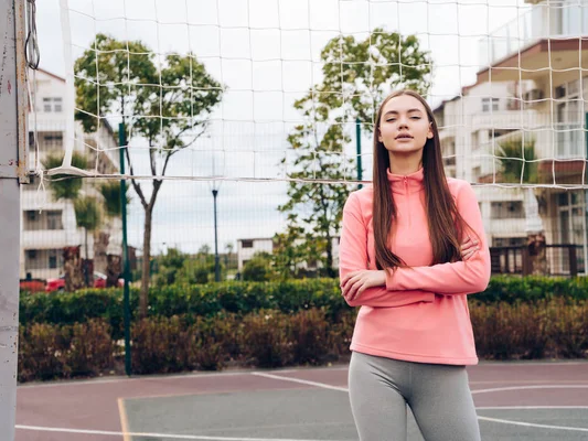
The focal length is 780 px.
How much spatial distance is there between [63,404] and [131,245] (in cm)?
275

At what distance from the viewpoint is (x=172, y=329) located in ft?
29.4

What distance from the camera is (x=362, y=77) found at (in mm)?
11668

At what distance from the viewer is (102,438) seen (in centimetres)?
567

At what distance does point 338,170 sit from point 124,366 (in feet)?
13.5

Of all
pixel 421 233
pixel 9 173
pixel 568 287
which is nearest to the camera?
pixel 421 233

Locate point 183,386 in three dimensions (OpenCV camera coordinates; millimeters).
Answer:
(-1128, 1697, 8012)

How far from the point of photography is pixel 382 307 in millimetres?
2386

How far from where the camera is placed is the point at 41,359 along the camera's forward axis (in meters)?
8.62

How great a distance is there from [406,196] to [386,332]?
0.43 m

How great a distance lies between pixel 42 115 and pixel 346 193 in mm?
33397

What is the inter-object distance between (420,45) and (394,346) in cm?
962

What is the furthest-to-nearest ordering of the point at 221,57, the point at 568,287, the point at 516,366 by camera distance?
the point at 568,287
the point at 516,366
the point at 221,57

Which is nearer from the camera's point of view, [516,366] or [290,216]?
[516,366]

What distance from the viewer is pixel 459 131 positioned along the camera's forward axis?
552 inches

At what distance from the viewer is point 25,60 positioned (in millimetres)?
3237

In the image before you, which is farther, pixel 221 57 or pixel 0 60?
pixel 221 57

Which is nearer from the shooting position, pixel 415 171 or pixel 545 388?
pixel 415 171

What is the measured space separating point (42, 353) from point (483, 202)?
61.6 ft

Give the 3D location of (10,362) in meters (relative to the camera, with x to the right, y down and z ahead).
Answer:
(-1.11, 0.55, 3.05)

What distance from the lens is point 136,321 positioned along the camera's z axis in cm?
947

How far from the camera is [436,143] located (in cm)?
251

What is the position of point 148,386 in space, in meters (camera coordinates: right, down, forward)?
(-1.50, 1.71, 8.08)
